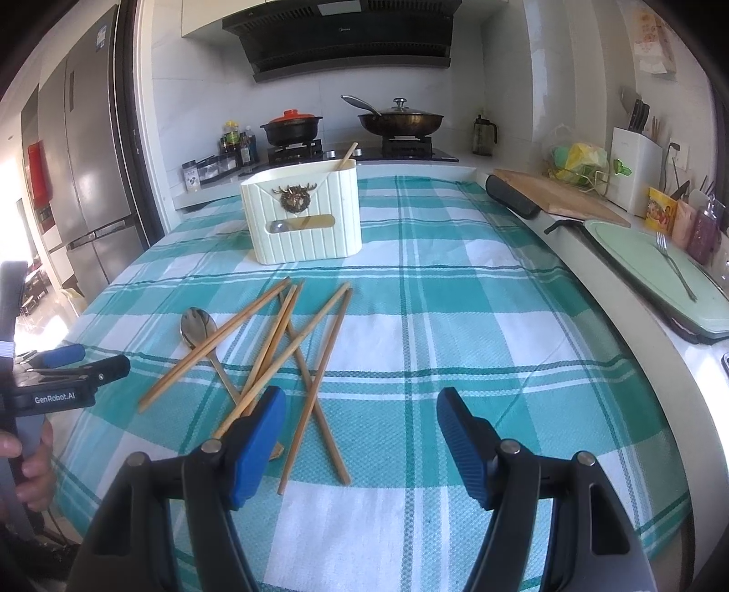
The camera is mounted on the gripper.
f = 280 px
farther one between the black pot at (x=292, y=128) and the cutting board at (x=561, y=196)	the black pot
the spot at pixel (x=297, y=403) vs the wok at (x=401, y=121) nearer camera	the spot at pixel (x=297, y=403)
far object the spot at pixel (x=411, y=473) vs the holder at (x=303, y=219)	the holder at (x=303, y=219)
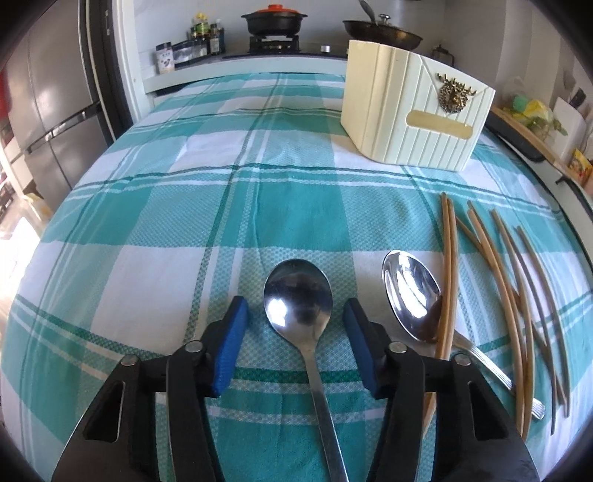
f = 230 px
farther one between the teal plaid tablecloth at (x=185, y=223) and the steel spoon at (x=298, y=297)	the teal plaid tablecloth
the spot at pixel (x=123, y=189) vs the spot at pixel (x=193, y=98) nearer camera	the spot at pixel (x=123, y=189)
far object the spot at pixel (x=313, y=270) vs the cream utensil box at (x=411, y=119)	the cream utensil box at (x=411, y=119)
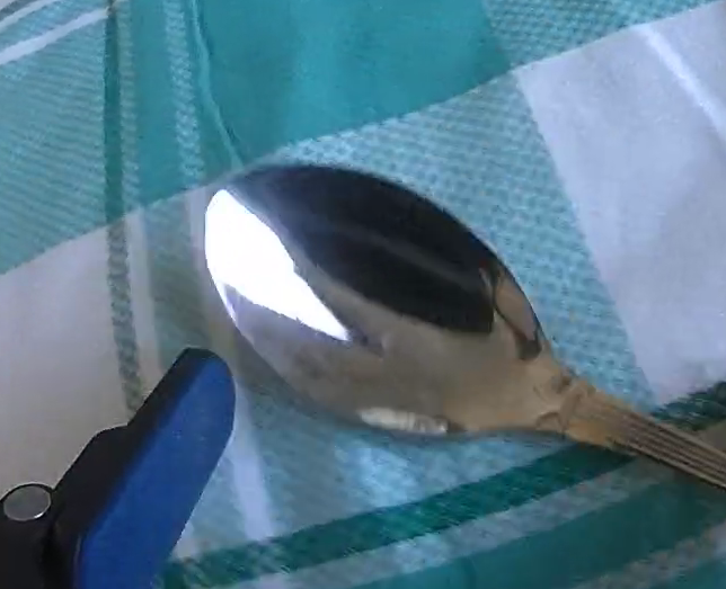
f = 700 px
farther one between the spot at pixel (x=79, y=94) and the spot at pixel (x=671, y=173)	the spot at pixel (x=79, y=94)
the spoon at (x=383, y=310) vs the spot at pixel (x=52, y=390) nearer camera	the spoon at (x=383, y=310)
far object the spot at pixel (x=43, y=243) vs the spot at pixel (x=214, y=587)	the spot at pixel (x=43, y=243)
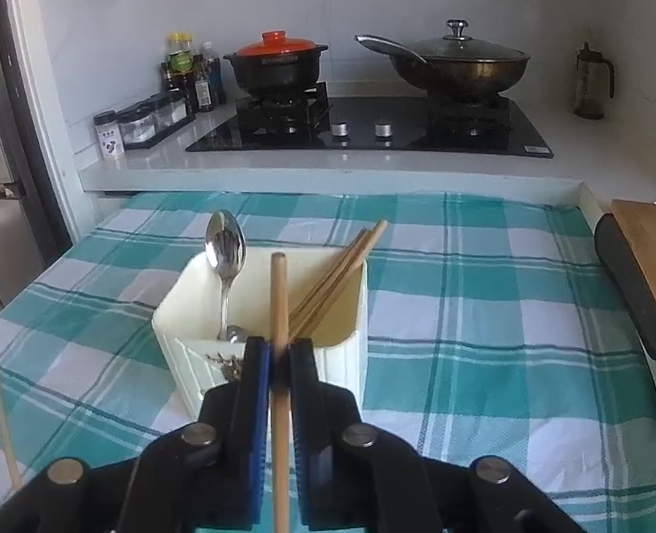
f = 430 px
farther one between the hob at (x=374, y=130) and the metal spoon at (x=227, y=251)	the hob
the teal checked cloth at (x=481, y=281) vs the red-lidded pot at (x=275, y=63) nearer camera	the teal checked cloth
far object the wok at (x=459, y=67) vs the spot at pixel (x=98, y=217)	the spot at pixel (x=98, y=217)
